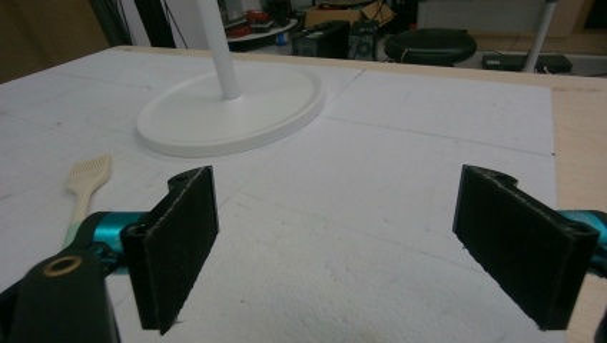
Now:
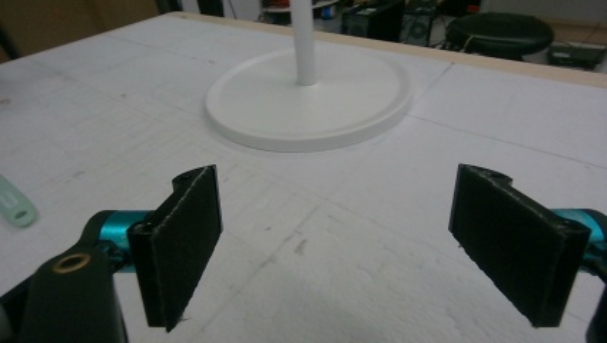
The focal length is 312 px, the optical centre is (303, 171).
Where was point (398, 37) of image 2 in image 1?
[347, 56]
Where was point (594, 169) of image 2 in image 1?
[461, 142]
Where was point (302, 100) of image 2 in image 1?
[225, 112]
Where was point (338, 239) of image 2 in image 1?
[243, 222]
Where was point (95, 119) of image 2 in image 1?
[27, 147]
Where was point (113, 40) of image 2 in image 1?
[53, 75]
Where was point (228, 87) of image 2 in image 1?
[159, 107]
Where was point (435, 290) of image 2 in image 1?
[319, 251]
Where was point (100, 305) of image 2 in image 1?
on the gripper
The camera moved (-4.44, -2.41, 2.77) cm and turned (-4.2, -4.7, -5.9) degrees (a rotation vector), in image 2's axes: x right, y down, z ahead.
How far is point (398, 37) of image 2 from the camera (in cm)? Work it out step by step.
Same point in image 1: (347, 56)
Lens distortion: small
With the camera's turn undone = (347, 56) rotated by (4.2, 4.7, 5.9) degrees = (389, 34)
Shift in x = 389 - 398 = -9 px, too small to triangulate
Depth by eye ~ 166.2 cm
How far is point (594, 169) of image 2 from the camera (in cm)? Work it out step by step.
Same point in image 1: (461, 142)
Lens distortion: small
With the camera's turn undone = (461, 142) rotated by (4.2, 4.7, 5.9) degrees = (500, 136)
Shift in x = 500 - 594 = -94 px
Pixels from centre = 500 - 303 = 197 px
Depth = (focal length * move right - pixels from centre * move ahead) / shift = (312 * (-4.44) - 197 * 2.77) / (-94) = (-1385.28 - 545.69) / (-94) = -1930.97 / (-94) = 20.5 cm
